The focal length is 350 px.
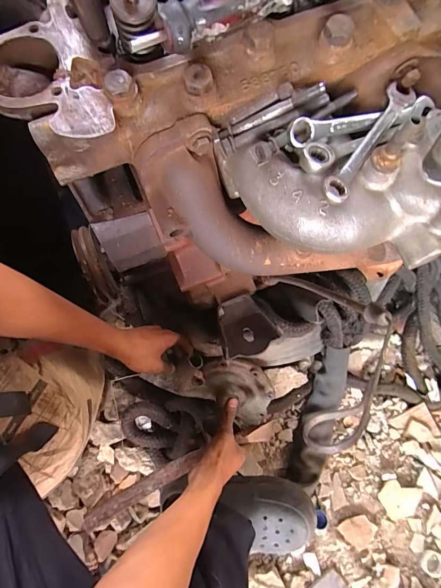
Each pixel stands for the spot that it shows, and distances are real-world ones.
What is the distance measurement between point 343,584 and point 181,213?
0.74 metres

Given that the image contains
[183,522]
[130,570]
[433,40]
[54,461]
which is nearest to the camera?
[433,40]

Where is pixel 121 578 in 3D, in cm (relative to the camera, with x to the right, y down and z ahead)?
(-8.4, 24.3, 29.9)

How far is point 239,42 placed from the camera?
255 millimetres

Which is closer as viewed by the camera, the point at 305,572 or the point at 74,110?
the point at 74,110

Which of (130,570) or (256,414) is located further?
(256,414)

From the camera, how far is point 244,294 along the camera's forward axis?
548mm

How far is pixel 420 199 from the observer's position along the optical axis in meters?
0.24

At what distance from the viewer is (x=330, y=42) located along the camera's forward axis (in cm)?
25.1

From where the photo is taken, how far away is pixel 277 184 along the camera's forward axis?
0.26m

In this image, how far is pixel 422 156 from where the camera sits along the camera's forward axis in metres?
0.24

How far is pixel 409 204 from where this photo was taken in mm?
244

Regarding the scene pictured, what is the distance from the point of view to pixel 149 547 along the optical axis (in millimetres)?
334

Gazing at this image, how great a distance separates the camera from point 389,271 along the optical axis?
1.291 feet

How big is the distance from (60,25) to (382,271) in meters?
0.38

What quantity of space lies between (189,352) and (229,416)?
4.97 inches

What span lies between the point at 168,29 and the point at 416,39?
0.19 m

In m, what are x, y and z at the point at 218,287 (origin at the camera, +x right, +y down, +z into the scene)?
(-0.003, -0.010, 0.549)

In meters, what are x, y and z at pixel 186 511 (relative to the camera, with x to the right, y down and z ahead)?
(-0.040, 0.251, 0.403)

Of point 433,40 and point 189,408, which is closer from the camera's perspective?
point 433,40

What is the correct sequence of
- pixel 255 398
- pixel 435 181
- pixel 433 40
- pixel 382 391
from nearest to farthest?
pixel 435 181, pixel 433 40, pixel 255 398, pixel 382 391

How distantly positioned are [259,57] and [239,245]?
0.468ft

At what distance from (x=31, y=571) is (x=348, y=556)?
23.21 inches
